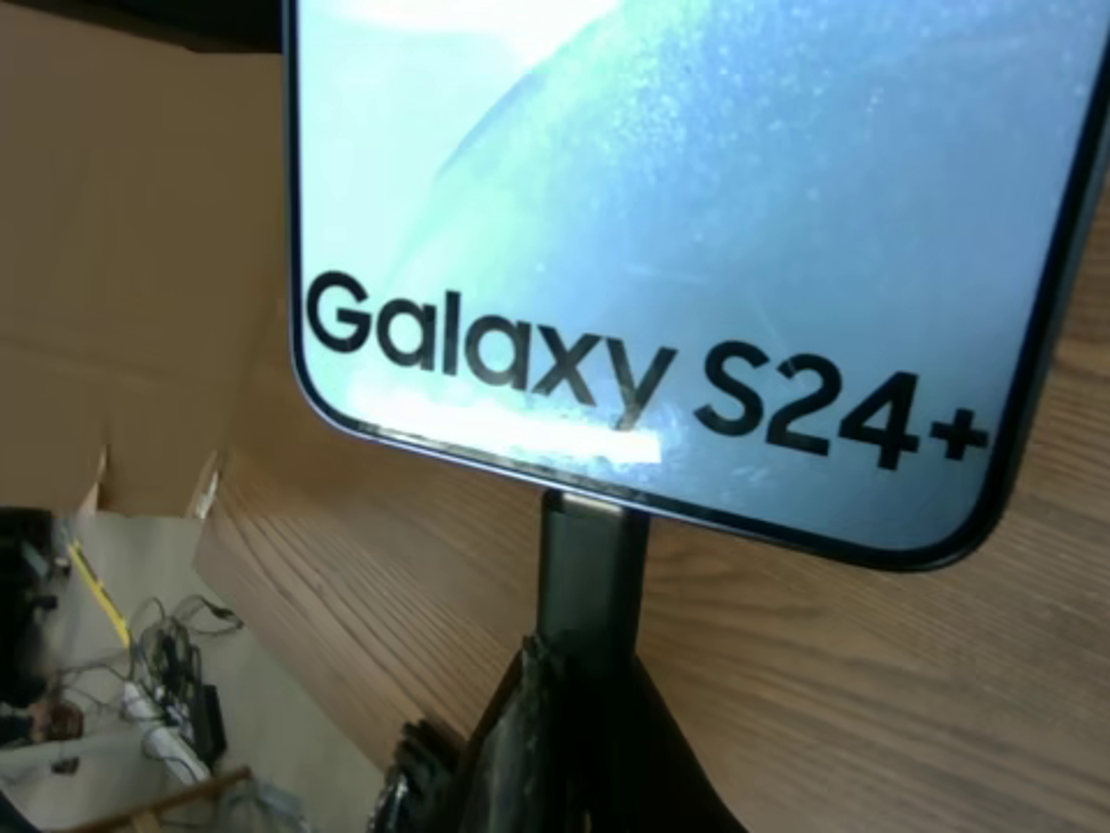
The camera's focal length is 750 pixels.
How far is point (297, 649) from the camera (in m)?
0.666
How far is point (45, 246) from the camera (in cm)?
64.4
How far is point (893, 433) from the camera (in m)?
0.064
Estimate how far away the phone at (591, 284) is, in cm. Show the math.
True size: about 7.0 cm
Endpoints: (292, 284), (1069, 284)
Size in pixels = 1069 - 292 = 777 px
Depth = focal length * true size / size in pixels = 750 * 7.0 / 777 = 6.8 cm
